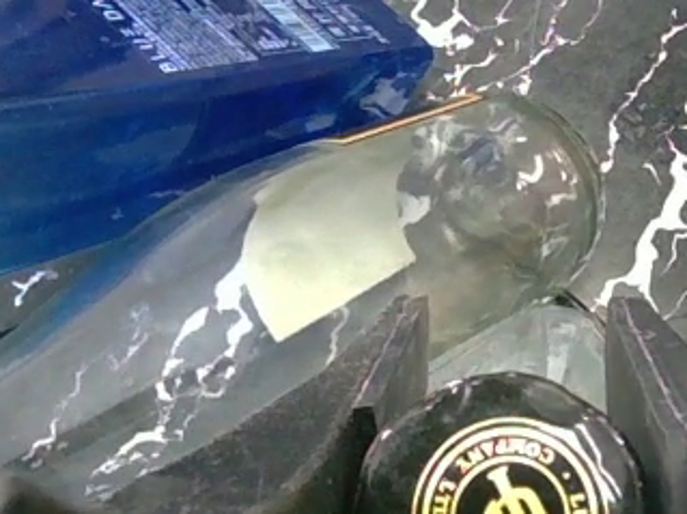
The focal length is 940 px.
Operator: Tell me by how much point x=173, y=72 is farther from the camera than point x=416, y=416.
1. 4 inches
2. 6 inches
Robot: 2
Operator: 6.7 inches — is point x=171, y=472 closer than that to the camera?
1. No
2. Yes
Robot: 2
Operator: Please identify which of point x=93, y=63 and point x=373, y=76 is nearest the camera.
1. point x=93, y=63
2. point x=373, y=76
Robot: 1
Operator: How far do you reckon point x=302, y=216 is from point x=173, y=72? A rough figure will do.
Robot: 2 inches
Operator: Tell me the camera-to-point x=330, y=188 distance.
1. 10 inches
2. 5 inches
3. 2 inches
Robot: 1
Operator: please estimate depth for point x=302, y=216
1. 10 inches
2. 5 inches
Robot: 1
